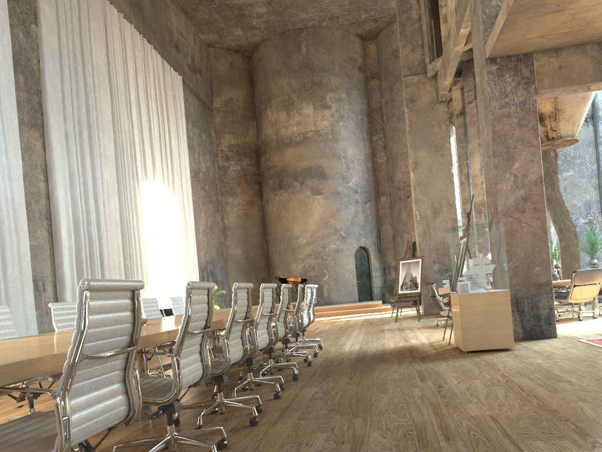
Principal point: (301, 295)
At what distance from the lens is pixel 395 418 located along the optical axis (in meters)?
3.53

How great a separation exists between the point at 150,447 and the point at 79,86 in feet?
34.2

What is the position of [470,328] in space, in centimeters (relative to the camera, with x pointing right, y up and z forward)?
(204, -39, 624)

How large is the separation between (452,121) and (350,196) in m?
5.75

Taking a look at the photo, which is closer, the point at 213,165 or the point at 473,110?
the point at 473,110

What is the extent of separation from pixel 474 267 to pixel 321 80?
1355 centimetres

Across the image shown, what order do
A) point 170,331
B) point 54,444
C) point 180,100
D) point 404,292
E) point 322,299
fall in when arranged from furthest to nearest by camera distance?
point 322,299
point 180,100
point 404,292
point 170,331
point 54,444

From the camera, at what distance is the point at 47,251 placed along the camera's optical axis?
1004cm

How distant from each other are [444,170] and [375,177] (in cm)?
881

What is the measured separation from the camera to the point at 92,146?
11622 millimetres

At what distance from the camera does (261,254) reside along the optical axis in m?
22.7

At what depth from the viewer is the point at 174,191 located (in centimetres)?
1622

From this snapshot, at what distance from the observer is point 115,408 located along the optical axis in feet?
6.92

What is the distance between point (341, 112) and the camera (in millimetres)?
21084

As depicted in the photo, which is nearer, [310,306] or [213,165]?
[310,306]

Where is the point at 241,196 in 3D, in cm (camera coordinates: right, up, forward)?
(-256, 427, 2214)

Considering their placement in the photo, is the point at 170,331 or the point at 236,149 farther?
the point at 236,149

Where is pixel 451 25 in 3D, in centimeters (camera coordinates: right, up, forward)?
(318, 570, 1088)

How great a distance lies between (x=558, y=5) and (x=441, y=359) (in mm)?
4170

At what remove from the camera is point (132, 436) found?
3.67 m

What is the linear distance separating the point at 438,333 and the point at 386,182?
14.5 metres

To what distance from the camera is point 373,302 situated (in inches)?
740

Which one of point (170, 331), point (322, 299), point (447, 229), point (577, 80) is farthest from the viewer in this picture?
point (322, 299)
